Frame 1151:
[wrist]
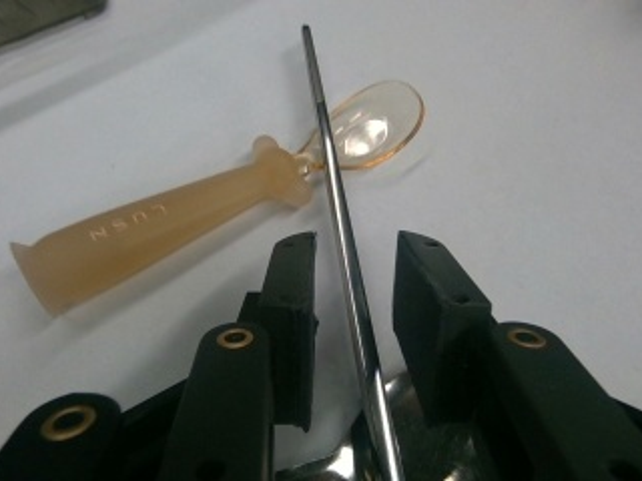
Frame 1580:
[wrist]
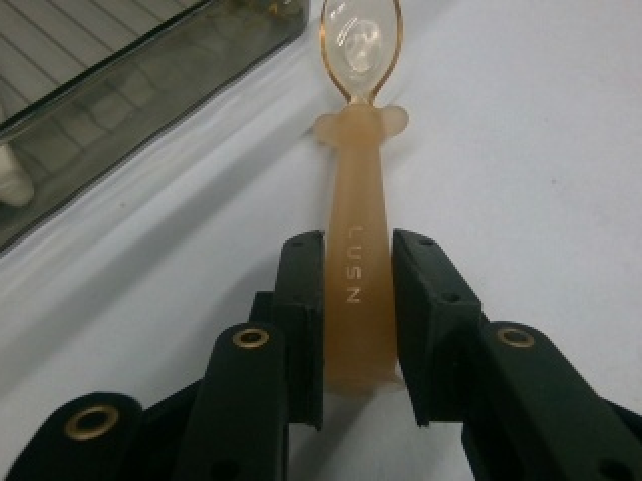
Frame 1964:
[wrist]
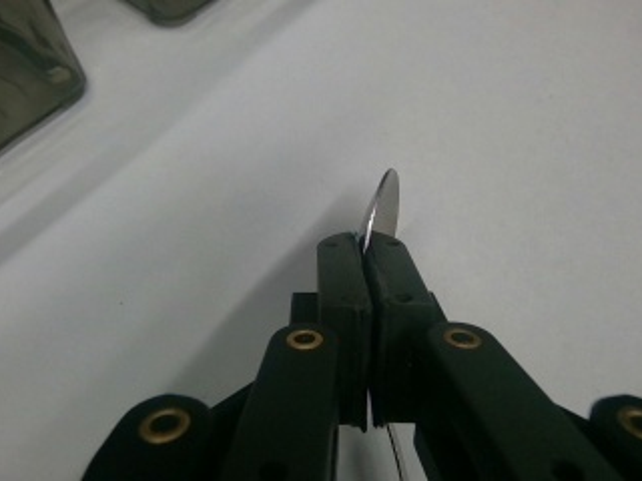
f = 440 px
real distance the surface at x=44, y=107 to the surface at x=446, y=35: 155 mm.
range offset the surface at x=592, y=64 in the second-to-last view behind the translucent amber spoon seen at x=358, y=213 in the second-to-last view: 58 mm.
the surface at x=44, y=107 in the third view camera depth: 140 mm.
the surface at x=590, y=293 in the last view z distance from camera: 139 mm.
